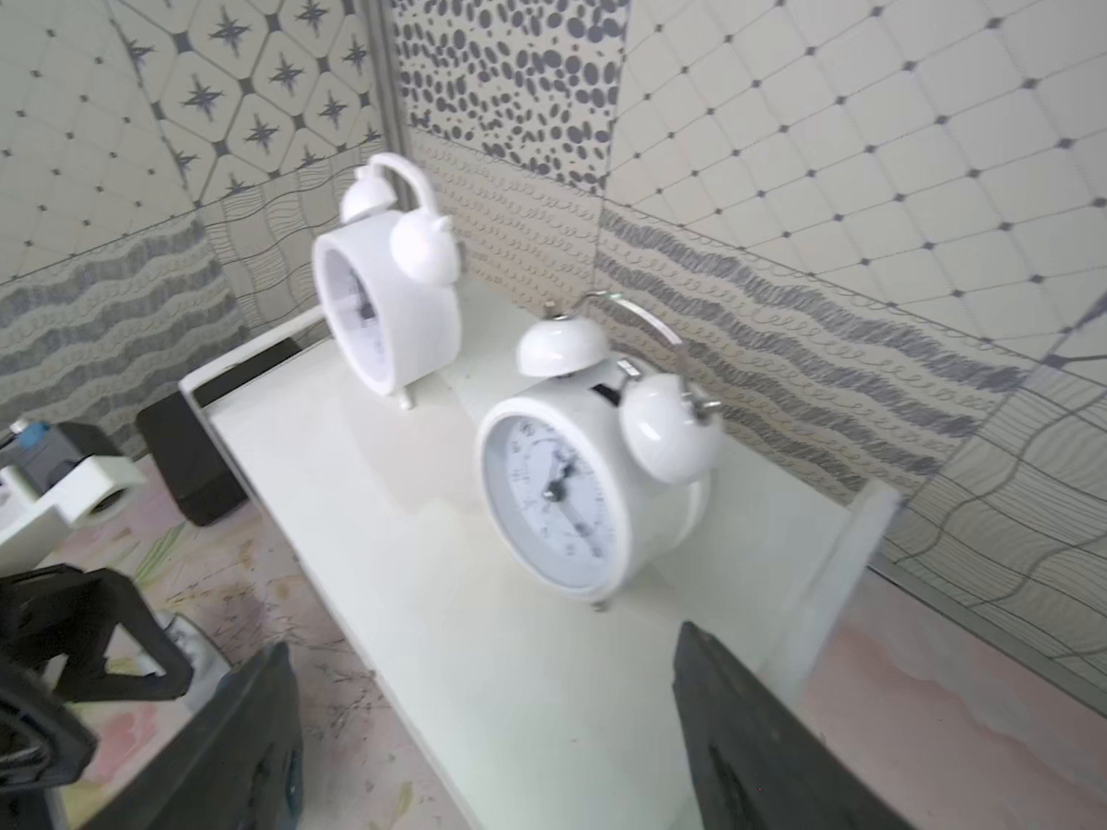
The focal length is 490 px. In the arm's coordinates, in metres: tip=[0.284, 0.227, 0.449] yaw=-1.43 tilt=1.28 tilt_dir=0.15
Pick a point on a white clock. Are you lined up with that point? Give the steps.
White clock: pixel (569, 424)
Going straight down, the gripper lands at: (488, 786)
Error right in the image: about 0.027 m
Error up in the image: about 0.073 m
Image right, in the arm's axes = (cos(yaw), sin(yaw)) = (cos(-1.43), sin(-1.43)) = (0.140, -0.990)
Image up, in the arm's axes = (-sin(yaw), cos(yaw)) = (0.990, 0.140)
Move = error right * image right + error up * image up = 0.027 * (0.140, -0.990) + 0.073 * (0.990, 0.140) = (0.076, -0.017) m
Goal = tip + move = (0.284, 0.227) + (0.076, -0.017) = (0.360, 0.210) m
Distance to move = sqrt(0.076^2 + (-0.017)^2) = 0.078 m
Lined up (within 0.02 m)? 0.078 >= 0.02, so no
